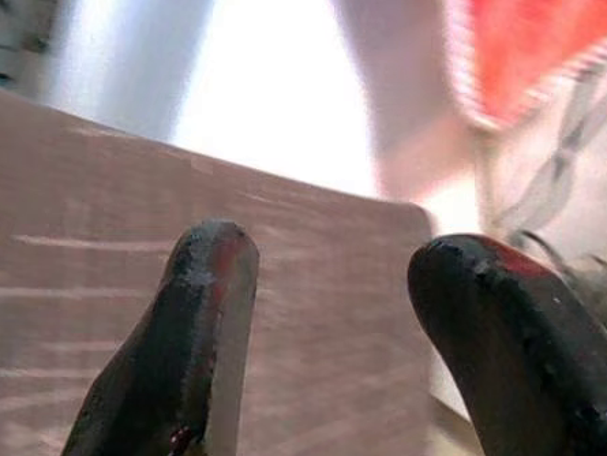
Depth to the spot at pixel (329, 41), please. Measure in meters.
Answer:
0.322 meters
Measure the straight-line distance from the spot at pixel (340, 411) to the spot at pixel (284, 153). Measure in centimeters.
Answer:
15.7 centimeters
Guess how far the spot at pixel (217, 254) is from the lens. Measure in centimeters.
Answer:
8.2 centimeters
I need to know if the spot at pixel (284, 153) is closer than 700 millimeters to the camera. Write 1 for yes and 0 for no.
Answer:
1
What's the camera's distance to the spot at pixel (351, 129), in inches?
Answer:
14.0 inches
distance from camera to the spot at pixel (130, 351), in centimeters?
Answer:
6.3 centimeters
